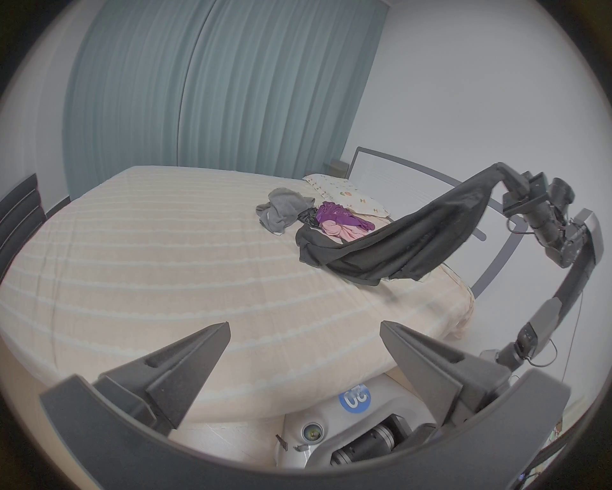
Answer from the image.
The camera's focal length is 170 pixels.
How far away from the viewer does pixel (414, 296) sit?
About 49.7 cm from the camera.
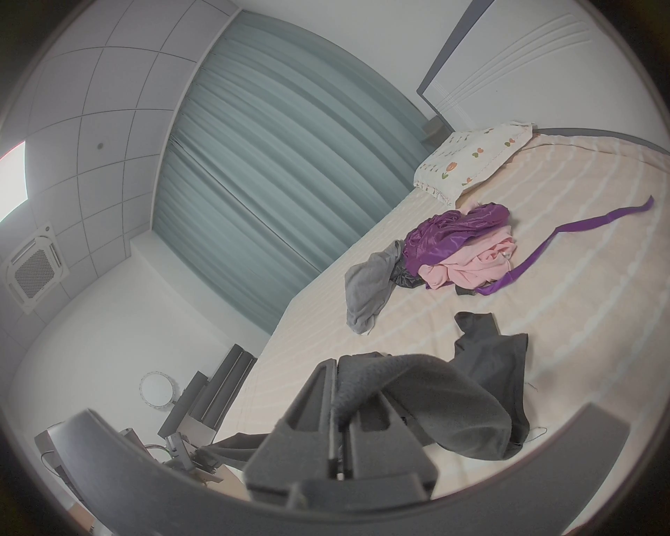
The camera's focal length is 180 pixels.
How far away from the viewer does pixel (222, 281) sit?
About 239.4 cm from the camera.
